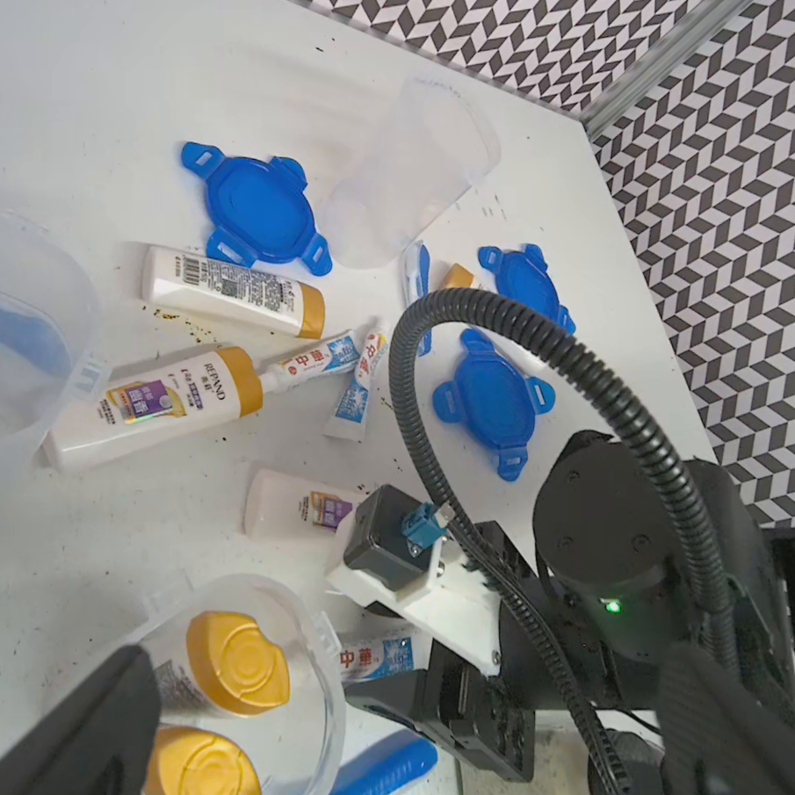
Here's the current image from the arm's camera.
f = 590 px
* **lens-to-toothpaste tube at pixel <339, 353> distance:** 43.9 centimeters
